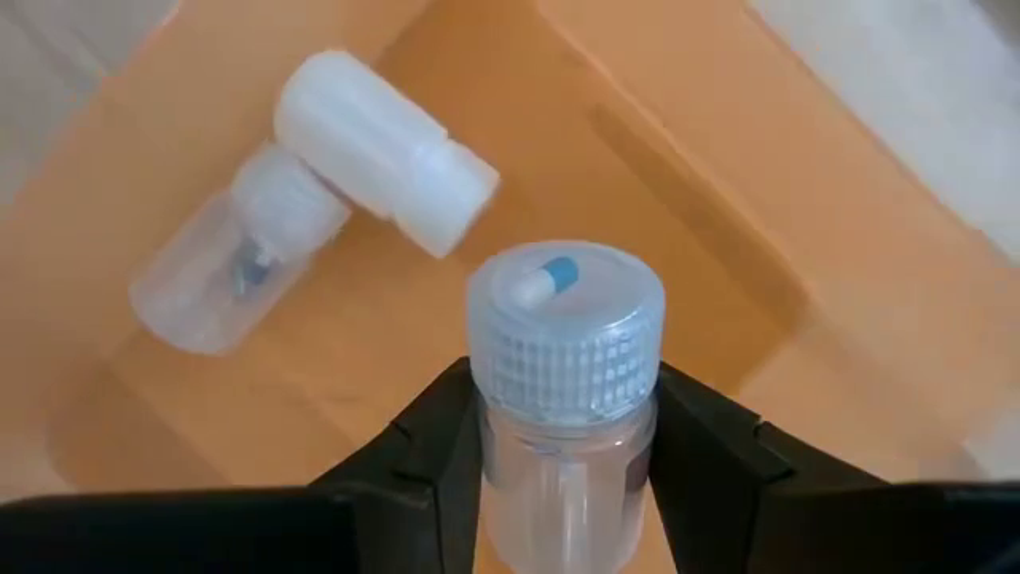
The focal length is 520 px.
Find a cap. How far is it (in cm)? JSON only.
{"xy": [564, 295], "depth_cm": 7.9}
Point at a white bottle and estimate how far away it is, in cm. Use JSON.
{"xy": [367, 152], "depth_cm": 13.3}
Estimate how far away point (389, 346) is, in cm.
17.1
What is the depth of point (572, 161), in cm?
16.3
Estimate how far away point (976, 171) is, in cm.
16.3
